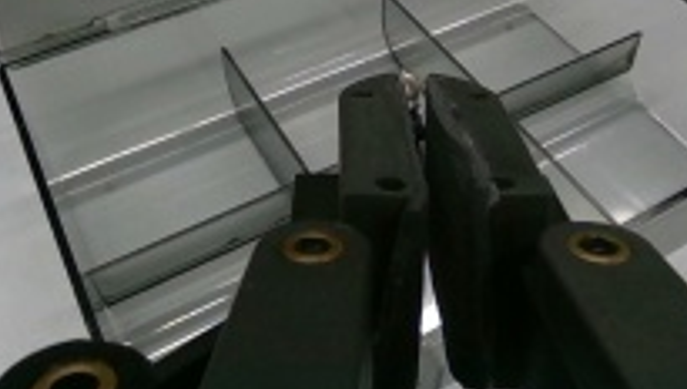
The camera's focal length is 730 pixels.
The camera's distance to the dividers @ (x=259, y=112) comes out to 211 millimetres.
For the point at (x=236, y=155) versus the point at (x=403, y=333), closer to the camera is the point at (x=403, y=333).
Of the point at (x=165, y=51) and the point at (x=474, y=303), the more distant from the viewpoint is the point at (x=165, y=51).
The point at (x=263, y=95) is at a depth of 240 millimetres.
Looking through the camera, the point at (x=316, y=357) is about 62 millimetres away.
